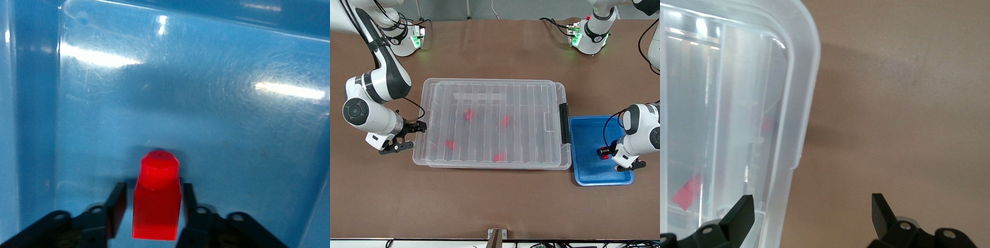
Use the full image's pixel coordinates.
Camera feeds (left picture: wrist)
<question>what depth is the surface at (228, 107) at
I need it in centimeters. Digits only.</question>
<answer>14.6</answer>
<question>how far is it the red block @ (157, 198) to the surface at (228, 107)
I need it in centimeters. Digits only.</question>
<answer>8.1</answer>
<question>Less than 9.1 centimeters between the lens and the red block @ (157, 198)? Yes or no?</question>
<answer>no</answer>
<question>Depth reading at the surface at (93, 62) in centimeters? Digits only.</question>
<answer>13.6</answer>
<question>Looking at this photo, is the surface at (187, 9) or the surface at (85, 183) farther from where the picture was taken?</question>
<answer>surface at (85, 183)</answer>
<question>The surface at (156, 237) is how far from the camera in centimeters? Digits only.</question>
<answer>13.6</answer>
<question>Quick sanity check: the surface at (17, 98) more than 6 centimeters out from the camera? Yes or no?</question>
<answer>yes</answer>
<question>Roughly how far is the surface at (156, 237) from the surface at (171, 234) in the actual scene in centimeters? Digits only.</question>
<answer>1.0</answer>
